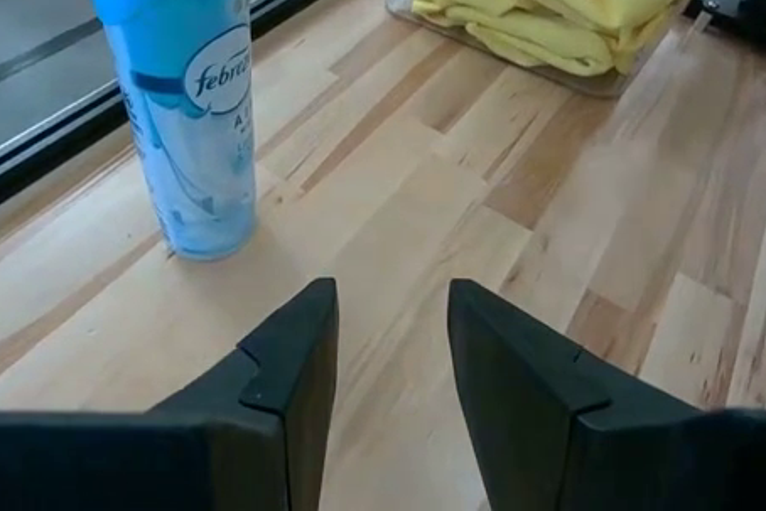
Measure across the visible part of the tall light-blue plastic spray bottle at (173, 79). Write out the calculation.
True size ≈ 5.4 cm
Edges: (120, 83), (250, 75)
Size in the image = √((250 - 120)² + (83 - 75)²) = 130 px
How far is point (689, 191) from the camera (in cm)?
39.7
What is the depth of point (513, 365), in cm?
7.3
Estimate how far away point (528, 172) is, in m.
0.395
